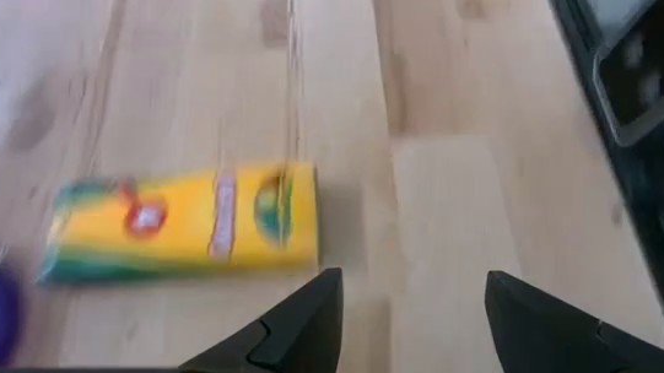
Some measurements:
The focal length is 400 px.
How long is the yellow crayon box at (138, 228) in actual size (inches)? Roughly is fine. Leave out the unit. 4
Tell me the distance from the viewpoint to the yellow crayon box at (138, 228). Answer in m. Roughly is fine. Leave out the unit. 0.14
